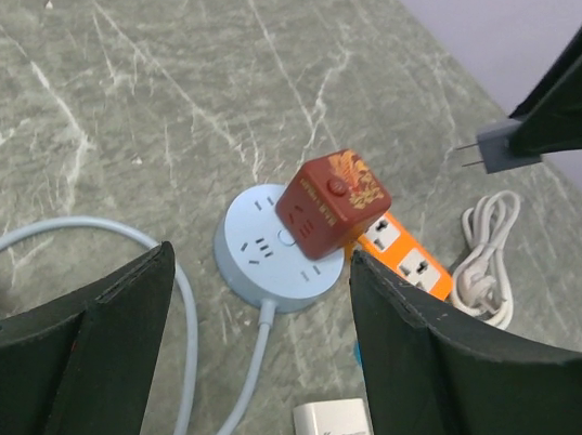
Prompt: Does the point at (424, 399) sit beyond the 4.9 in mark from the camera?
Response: nope

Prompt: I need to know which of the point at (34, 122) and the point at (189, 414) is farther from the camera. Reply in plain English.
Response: Looks like the point at (34, 122).

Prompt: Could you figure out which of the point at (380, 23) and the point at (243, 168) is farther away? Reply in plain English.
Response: That's the point at (380, 23).

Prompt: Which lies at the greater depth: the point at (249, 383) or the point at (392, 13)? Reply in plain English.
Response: Probably the point at (392, 13).

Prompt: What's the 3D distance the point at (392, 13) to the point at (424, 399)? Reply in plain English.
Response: Roughly 30.1 in in a straight line.

